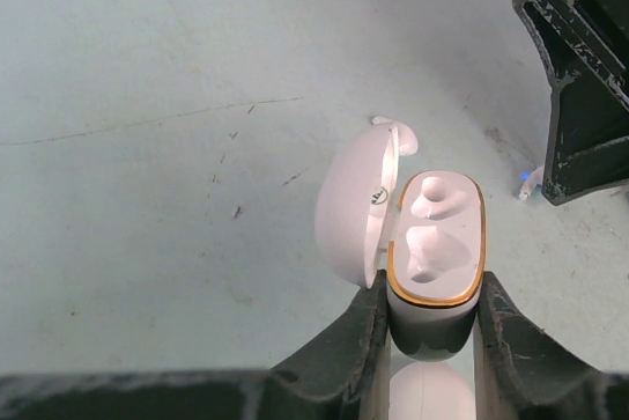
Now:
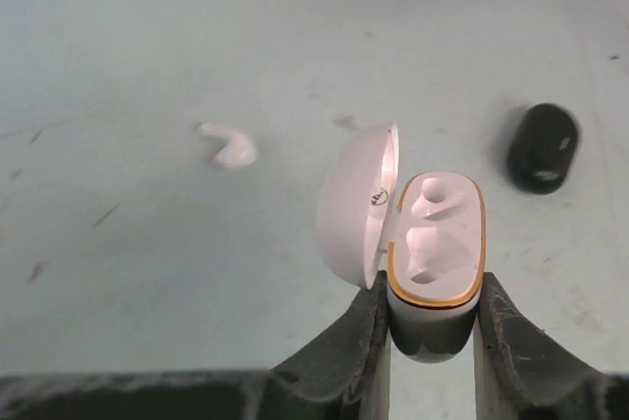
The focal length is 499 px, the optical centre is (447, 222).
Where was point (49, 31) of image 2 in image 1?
[269, 31]
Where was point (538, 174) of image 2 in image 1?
out of view
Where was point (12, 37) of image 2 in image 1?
[244, 33]
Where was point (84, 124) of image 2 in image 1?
[285, 105]
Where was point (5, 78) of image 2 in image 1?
[235, 62]
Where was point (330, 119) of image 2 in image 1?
[479, 129]
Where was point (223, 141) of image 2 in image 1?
hidden
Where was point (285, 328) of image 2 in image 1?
hidden
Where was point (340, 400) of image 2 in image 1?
on the gripper
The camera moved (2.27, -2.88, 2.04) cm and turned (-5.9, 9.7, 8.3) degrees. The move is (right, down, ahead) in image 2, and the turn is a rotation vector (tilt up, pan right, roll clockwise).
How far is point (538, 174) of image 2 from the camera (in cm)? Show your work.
In image 1: out of view, so can't triangulate
Depth by eye ≈ 28.3 cm
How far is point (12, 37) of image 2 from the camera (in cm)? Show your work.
In image 1: (244, 33)
Lens distortion: small
Corrected for the turn = (244, 33) rotated by (5.9, -9.7, -8.3) degrees = (91, -7)
Shift in x = 91 − 12 = 79 px
Pixels from centre = 91 − 447 = -356 px
Depth = (focal length × move right − pixels from centre × move ahead) ÷ shift = (499 × 2.27 − (-356) × 2.04) ÷ 79 = (1132.73 − (-726.24)) ÷ 79 = 1858.97 ÷ 79 = 23.5 cm
